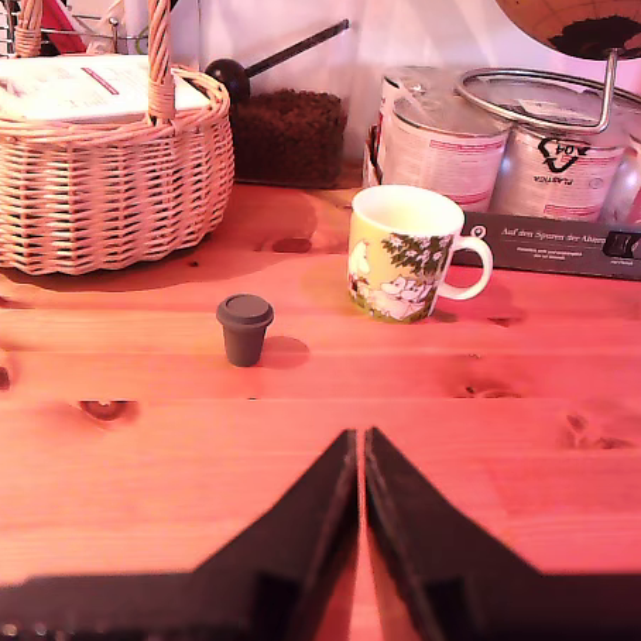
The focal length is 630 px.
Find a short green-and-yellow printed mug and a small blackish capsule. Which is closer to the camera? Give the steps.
Short green-and-yellow printed mug: at (403, 253), depth ≈ 43.9 cm
Small blackish capsule: at (246, 328), depth ≈ 38.8 cm
Comparison: 38.8 < 43.9
Closer: small blackish capsule
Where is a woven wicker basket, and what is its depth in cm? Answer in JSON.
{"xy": [82, 175], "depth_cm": 41.7}
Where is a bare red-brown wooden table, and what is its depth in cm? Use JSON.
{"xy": [612, 388], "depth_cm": 44.3}
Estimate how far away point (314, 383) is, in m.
0.412
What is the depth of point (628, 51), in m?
0.503
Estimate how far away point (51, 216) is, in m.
0.425
